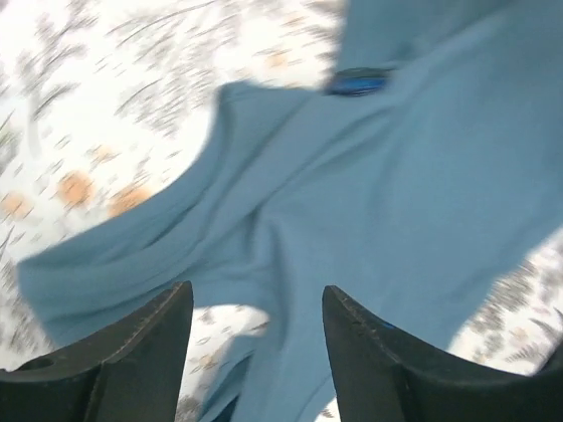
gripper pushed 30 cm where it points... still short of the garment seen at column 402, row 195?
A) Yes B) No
B)

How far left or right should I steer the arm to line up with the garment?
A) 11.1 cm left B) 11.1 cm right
B)

